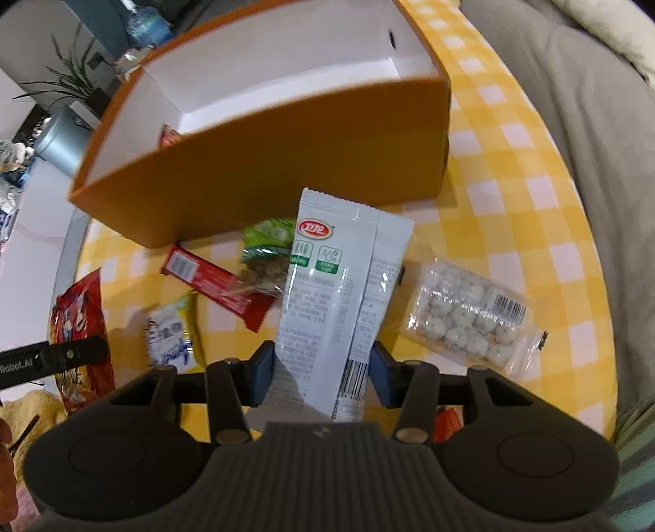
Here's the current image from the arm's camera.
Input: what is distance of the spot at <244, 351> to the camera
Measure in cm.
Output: Its depth is about 23.0 cm.
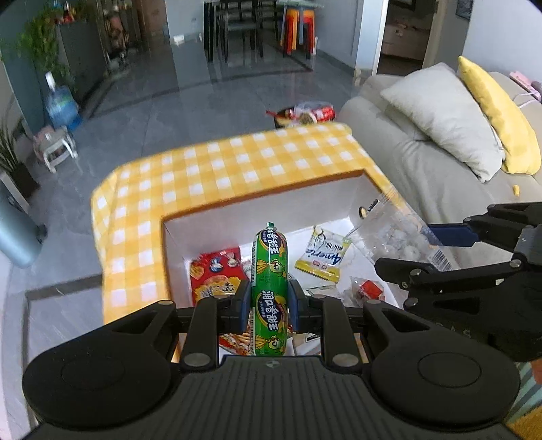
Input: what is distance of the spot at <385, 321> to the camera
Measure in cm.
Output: Its depth is about 7.8 cm.
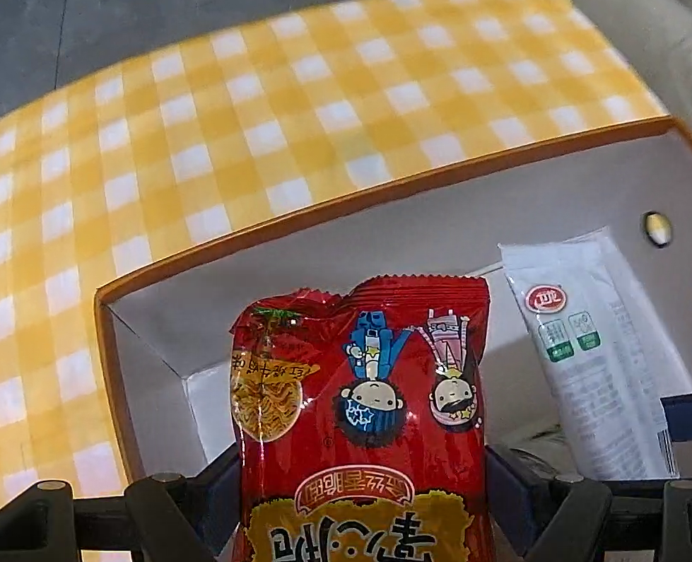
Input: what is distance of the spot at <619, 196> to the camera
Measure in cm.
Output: Its depth is about 29.1 cm.
